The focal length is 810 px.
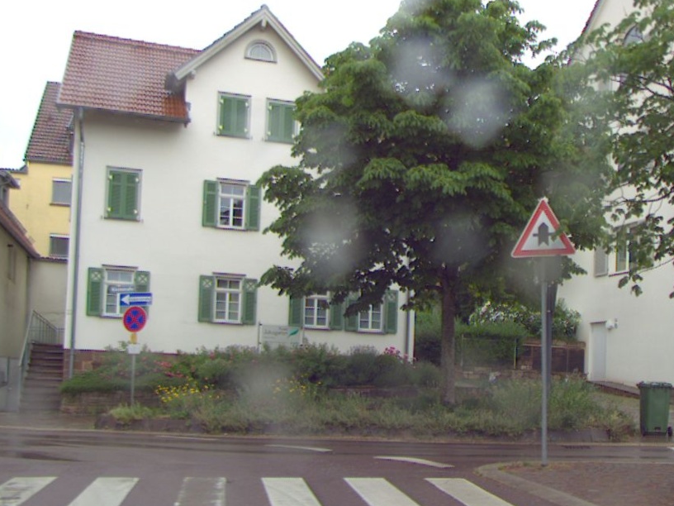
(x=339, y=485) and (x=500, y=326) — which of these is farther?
(x=500, y=326)

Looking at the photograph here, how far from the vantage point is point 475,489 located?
869 centimetres

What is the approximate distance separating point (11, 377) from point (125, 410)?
396 inches

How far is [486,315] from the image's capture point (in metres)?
30.2

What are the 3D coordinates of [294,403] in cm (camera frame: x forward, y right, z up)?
(1729, -92, -310)

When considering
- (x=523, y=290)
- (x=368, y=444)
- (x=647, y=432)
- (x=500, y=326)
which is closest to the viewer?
(x=368, y=444)

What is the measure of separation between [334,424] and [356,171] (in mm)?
4909

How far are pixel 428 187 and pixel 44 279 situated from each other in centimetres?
2325

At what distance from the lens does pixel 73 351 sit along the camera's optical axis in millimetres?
22490

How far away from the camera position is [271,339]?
22779 millimetres

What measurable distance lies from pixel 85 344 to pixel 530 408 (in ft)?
42.0

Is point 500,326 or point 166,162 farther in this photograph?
point 500,326

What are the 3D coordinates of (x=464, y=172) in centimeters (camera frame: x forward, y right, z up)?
(1499, 232, 139)

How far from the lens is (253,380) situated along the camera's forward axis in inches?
823

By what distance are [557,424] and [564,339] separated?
1511 centimetres

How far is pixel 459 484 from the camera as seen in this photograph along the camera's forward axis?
895 cm

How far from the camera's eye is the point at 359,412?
16376 millimetres

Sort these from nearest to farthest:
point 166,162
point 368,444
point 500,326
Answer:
point 368,444 → point 166,162 → point 500,326

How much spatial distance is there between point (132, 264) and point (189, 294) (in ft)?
5.82

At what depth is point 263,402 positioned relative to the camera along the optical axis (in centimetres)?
1721

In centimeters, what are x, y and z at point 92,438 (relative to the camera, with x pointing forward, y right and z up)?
(2026, -616, -451)

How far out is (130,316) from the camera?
18.4 m

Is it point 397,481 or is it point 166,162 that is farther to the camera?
point 166,162
